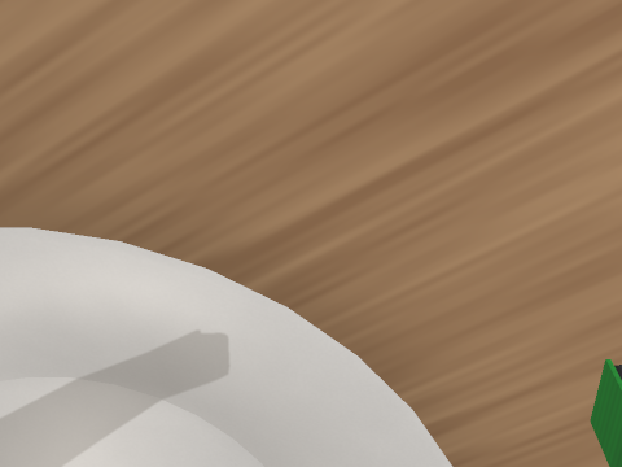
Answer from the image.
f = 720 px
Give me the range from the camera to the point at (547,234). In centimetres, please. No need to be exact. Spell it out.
eighteen centimetres

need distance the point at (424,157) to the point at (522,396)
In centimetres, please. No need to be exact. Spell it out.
eight centimetres

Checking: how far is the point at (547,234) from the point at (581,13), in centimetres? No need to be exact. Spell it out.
five centimetres

